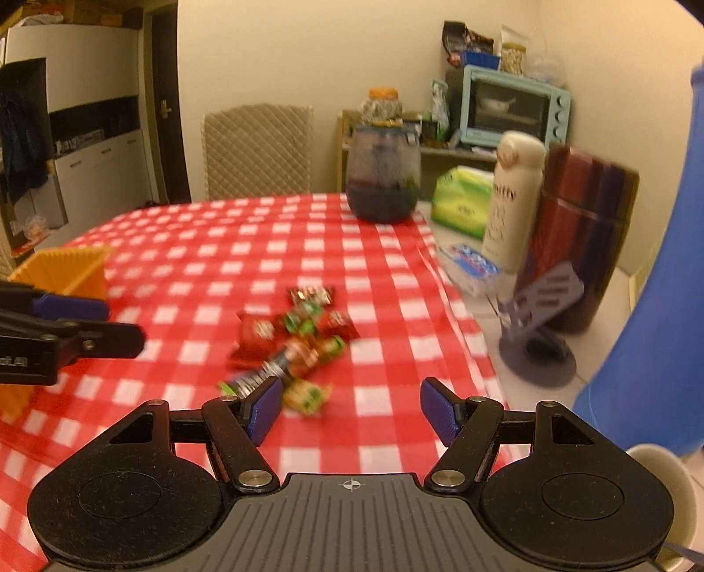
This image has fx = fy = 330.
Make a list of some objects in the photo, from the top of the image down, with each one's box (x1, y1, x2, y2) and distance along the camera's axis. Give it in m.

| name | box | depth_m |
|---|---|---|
| blue plastic object | [460, 51, 500, 70] | 0.838 |
| light blue toaster oven | [446, 65, 571, 148] | 0.941 |
| glass jar | [360, 88, 402, 124] | 1.048 |
| beige quilted chair | [202, 104, 312, 200] | 1.098 |
| glass jar | [346, 125, 421, 224] | 0.485 |
| white thermos bottle | [481, 131, 546, 273] | 0.347 |
| dark red thermos | [516, 144, 639, 333] | 0.248 |
| green tissue pack | [431, 166, 494, 240] | 0.511 |
| wrapped candy | [288, 286, 335, 307] | 0.343 |
| wrapped candy | [316, 310, 360, 343] | 0.300 |
| wrapped candy | [228, 312, 288, 369] | 0.278 |
| wrapped candy | [227, 338, 319, 397] | 0.255 |
| blue plastic object | [246, 379, 283, 447] | 0.104 |
| wrapped candy | [283, 379, 332, 416] | 0.235 |

